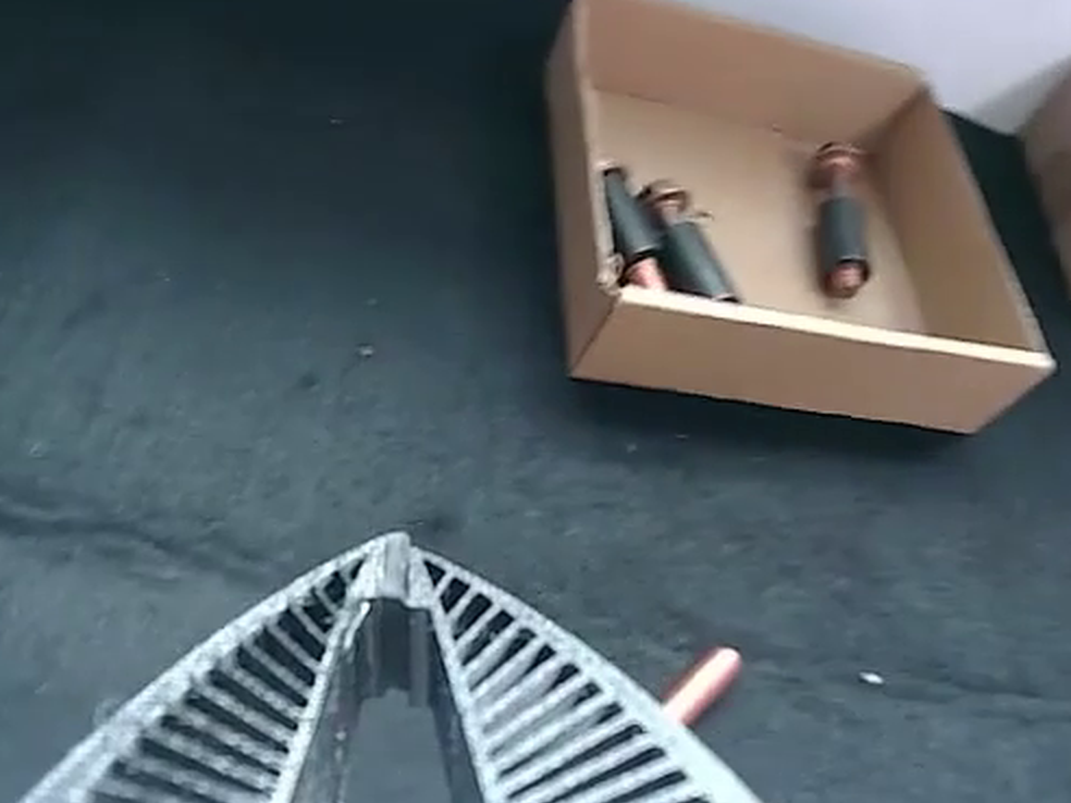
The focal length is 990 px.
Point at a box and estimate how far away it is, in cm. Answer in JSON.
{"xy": [789, 368], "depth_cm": 29.7}
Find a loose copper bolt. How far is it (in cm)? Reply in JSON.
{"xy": [699, 680], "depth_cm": 23.7}
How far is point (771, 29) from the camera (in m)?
0.374
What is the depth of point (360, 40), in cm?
34.5
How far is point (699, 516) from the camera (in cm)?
27.5
